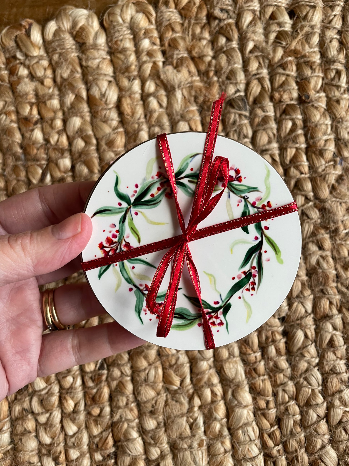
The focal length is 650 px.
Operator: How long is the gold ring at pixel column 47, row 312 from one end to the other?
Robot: approx. 2.1 centimetres
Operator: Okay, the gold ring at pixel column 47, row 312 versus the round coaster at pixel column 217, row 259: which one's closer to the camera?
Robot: the round coaster
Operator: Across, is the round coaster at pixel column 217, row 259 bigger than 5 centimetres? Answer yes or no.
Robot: yes
